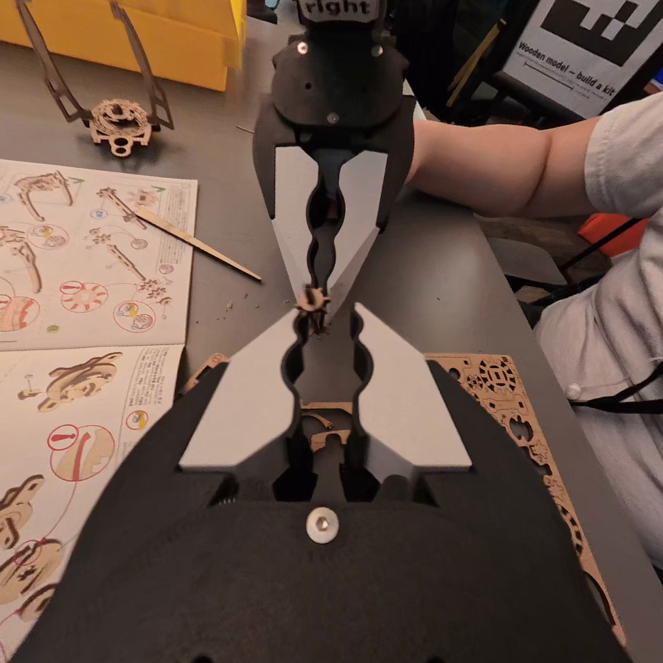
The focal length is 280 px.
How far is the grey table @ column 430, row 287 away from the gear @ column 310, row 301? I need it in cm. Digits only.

15.3

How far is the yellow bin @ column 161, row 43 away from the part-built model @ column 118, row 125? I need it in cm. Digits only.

12.3

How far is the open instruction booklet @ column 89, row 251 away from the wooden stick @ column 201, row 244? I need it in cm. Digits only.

6.7

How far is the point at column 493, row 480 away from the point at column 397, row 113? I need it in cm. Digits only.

18.1

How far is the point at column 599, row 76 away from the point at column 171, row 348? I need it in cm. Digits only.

75.7

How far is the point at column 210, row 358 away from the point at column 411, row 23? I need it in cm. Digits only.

156.8

